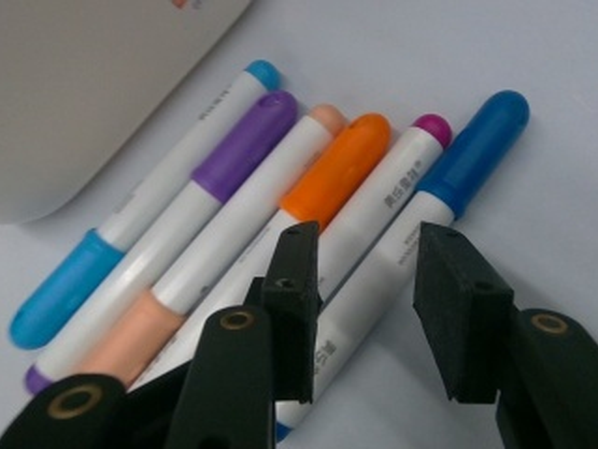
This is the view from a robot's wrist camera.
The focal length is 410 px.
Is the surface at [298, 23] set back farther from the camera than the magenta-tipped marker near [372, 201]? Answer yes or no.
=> Yes.
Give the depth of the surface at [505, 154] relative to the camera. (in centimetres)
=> 13.1 cm.
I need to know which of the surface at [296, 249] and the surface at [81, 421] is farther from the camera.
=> The surface at [296, 249].
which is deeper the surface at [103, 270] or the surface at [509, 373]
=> The surface at [103, 270].
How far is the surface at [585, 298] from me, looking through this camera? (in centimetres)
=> 11.9 cm.
